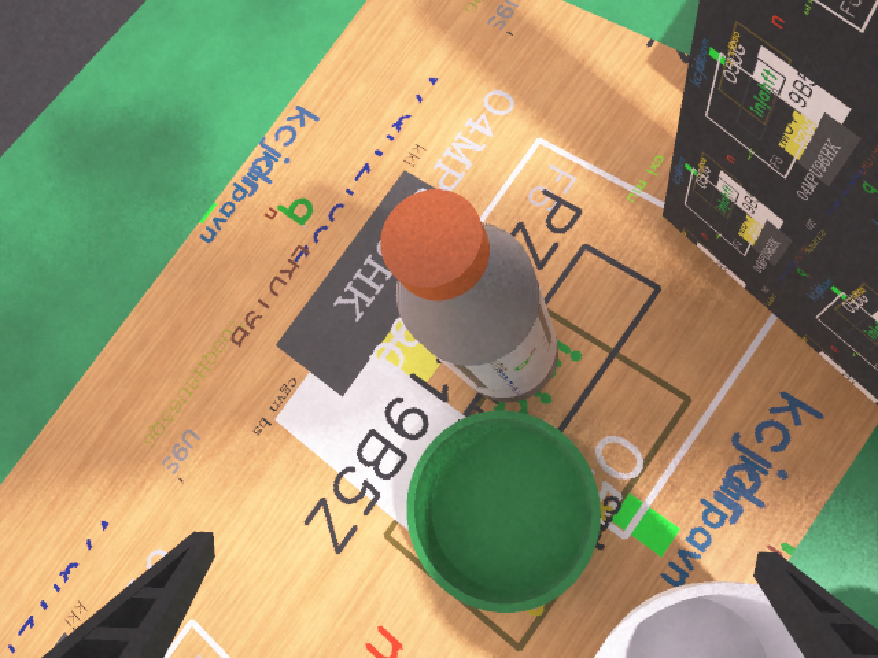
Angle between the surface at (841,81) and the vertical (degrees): 0
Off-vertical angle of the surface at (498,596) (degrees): 10
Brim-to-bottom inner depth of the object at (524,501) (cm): 2
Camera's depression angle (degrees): 70
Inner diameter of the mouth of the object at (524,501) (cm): 8
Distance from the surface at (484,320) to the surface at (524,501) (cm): 13
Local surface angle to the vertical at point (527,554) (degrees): 90
